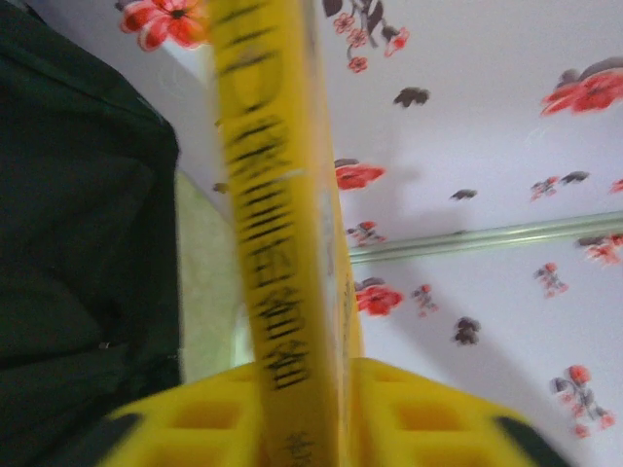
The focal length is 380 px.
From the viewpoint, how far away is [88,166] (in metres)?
0.255

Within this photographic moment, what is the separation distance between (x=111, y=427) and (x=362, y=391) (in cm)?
4.5

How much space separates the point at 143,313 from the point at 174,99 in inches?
10.45

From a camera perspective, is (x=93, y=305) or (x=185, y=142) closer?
(x=93, y=305)

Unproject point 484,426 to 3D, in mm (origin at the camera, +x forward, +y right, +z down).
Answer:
(61, 28, 31)

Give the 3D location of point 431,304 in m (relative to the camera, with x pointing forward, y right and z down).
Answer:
(0.790, 0.249, 0.147)

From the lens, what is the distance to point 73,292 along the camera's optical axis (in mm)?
237

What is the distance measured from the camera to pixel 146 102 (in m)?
0.320

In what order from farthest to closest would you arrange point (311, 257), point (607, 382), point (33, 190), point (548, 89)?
point (607, 382) → point (548, 89) → point (33, 190) → point (311, 257)

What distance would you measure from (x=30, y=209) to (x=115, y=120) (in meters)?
0.111

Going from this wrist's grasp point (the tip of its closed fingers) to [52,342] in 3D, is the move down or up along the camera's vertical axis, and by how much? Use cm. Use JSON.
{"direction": "down", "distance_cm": 3.3}

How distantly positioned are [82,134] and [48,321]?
0.417 feet

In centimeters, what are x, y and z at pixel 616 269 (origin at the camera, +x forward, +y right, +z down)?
(72.6, 58.5, 6.9)

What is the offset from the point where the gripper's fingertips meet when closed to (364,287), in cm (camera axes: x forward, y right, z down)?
(74.6, 11.5, 8.9)

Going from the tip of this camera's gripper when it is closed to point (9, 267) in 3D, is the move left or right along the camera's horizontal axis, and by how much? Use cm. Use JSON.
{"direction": "left", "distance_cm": 15.3}

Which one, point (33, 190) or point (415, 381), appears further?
point (33, 190)

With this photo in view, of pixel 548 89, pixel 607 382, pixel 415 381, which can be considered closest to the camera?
pixel 415 381

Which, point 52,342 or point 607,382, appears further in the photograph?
point 607,382

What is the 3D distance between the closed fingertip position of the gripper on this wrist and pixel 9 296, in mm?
179

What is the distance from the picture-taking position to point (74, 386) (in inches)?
9.32

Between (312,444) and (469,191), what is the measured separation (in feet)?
2.210

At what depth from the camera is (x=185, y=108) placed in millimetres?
468

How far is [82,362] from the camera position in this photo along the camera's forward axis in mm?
234

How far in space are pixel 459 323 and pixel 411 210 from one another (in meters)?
0.252

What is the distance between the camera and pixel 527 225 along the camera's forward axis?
78.6 cm

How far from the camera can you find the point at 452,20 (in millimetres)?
382

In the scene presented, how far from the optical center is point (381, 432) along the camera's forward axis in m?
0.062
